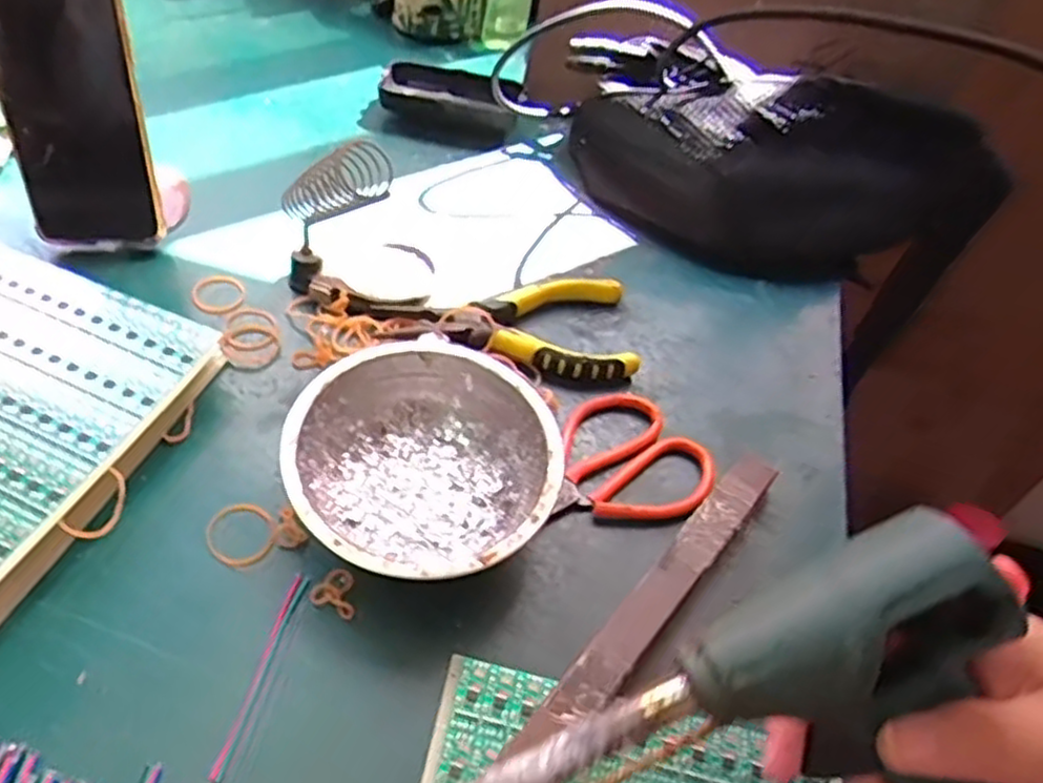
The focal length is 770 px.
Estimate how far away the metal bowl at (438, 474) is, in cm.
37.3
